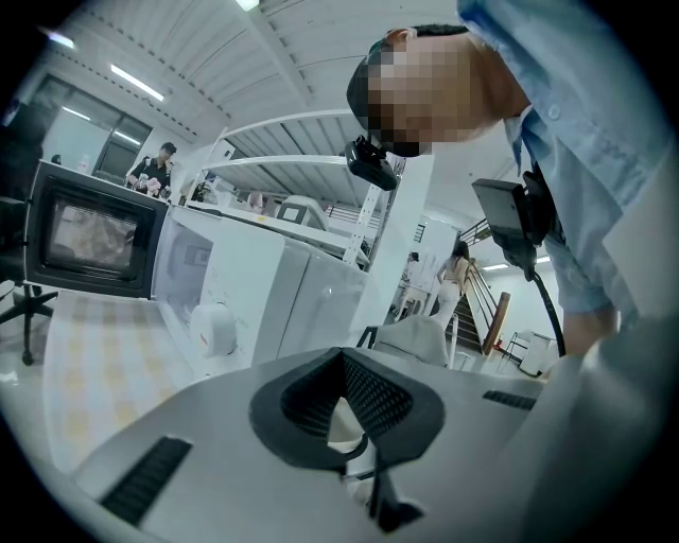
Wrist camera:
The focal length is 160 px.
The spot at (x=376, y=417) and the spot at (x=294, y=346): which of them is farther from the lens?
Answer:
spot at (x=294, y=346)
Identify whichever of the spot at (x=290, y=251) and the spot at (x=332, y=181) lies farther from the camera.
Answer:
spot at (x=332, y=181)
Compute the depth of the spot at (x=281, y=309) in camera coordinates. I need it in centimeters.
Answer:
10.0
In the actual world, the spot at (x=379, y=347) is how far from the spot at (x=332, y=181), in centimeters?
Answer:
118.7
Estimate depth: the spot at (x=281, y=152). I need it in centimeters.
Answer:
142.9
